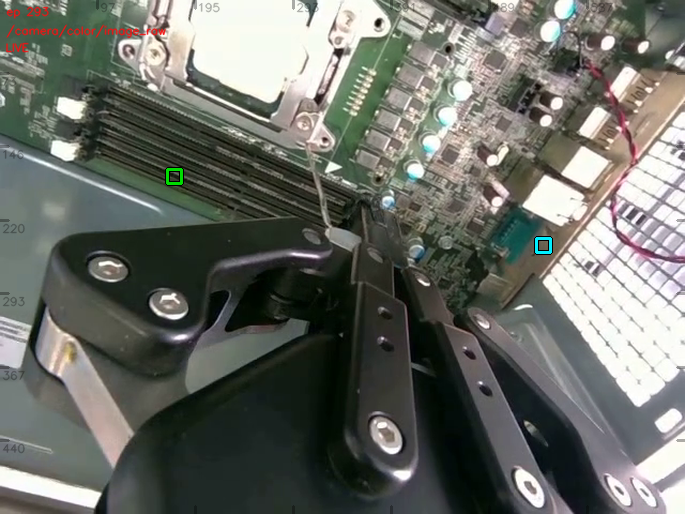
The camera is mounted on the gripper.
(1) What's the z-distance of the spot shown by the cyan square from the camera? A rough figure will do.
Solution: about 207 mm
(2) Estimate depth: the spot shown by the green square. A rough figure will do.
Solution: about 212 mm
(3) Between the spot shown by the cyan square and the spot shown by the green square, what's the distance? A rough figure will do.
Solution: about 186 mm
